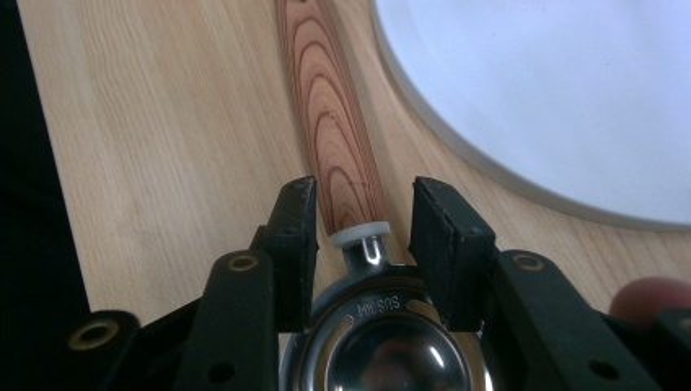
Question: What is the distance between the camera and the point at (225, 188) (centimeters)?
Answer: 13.8

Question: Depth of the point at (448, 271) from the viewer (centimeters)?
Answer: 7.6

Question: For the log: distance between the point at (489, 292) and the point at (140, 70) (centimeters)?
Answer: 16.2

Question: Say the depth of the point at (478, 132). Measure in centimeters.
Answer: 12.0

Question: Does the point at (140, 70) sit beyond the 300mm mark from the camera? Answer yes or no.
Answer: No

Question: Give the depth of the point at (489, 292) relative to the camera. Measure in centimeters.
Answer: 7.2

